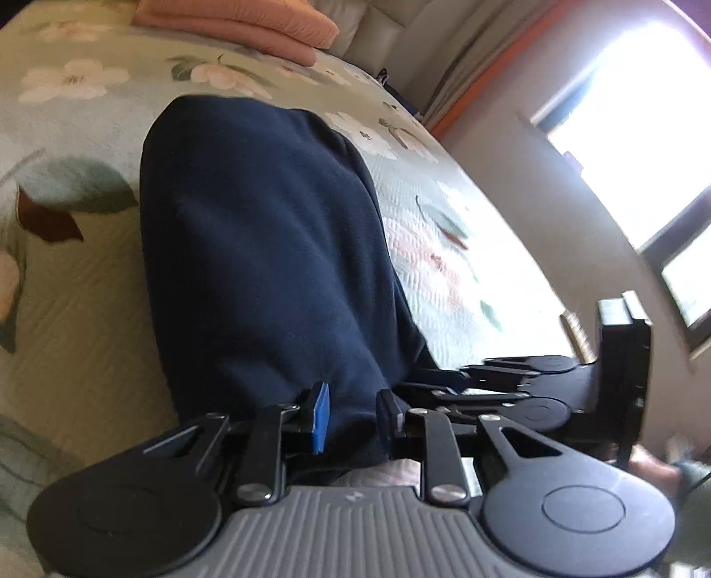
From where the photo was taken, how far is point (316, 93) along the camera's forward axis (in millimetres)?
759

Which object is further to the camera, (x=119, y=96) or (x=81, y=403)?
(x=119, y=96)

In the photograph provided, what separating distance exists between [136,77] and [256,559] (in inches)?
25.69

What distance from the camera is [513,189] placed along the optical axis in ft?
5.157

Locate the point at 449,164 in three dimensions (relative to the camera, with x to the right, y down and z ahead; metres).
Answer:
(0.364, -0.562, 1.126)

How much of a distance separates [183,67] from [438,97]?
5.487 ft

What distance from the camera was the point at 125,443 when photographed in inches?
6.02

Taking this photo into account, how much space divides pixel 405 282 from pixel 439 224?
0.278 meters

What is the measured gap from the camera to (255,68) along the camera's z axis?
25.72 inches

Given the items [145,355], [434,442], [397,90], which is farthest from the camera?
[397,90]

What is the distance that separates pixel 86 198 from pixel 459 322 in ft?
1.624

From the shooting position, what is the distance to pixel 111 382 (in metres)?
0.166

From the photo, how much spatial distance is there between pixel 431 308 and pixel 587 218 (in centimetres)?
145.7

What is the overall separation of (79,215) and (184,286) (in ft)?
0.592

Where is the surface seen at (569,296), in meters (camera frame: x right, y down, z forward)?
(1.115, -0.085, 1.446)

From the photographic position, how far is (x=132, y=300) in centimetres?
20.5

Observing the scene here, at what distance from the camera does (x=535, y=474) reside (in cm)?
6.1

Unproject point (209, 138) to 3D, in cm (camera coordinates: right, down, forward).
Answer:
(-9.3, -11.1, 17.6)

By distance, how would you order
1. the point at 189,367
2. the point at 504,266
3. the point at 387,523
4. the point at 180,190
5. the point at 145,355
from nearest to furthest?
the point at 387,523
the point at 189,367
the point at 180,190
the point at 145,355
the point at 504,266

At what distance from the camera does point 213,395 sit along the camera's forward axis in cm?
13.5

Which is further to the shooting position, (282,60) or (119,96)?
(282,60)

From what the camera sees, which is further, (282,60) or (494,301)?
(282,60)

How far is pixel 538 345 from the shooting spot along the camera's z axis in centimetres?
63.3
